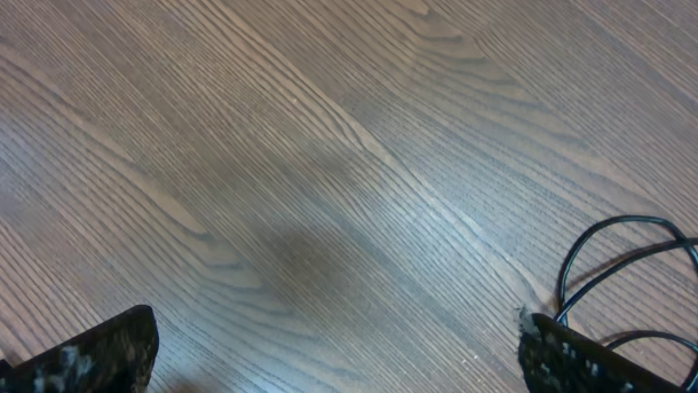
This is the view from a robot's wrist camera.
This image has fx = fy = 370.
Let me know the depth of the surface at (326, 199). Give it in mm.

330 mm.

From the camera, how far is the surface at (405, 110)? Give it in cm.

33.4 cm.

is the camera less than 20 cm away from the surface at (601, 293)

Nope.

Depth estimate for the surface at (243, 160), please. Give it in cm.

33.4 cm.

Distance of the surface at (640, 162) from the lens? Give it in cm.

32.7 cm.

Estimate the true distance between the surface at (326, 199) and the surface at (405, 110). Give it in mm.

107 mm.

